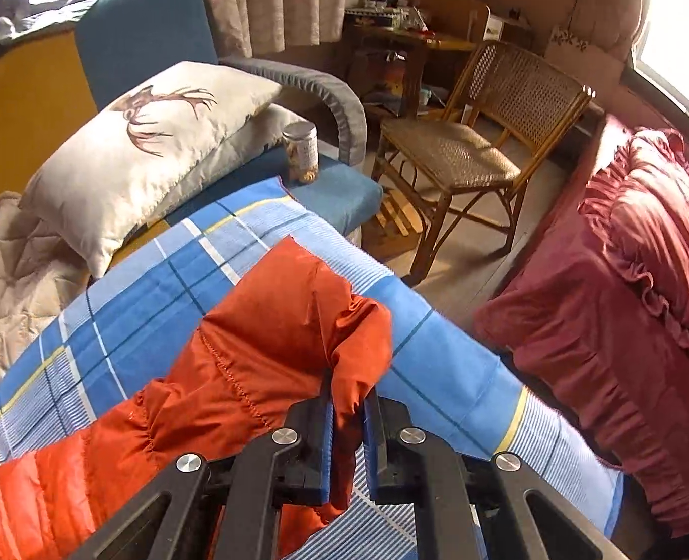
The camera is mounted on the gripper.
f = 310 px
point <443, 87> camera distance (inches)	46
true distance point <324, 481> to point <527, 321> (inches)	23
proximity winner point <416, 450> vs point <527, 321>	point <416, 450>
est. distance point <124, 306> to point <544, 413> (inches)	15
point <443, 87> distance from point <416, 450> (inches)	59
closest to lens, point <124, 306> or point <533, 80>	point <124, 306>
